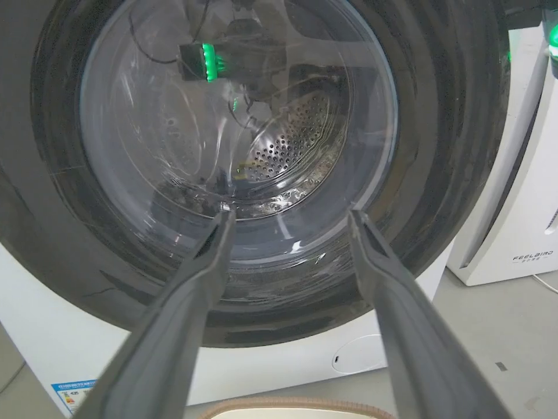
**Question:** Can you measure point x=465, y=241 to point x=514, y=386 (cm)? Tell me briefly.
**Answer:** The 3D distance between point x=465, y=241 and point x=514, y=386 comes to 34.7 centimeters.

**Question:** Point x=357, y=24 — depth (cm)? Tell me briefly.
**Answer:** In camera coordinates, point x=357, y=24 has a depth of 25.5 centimeters.

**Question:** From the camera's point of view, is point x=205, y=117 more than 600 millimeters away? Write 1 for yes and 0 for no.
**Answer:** 0

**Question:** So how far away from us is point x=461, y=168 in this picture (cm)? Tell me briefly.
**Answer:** The camera sees point x=461, y=168 at a depth of 27.3 centimeters.

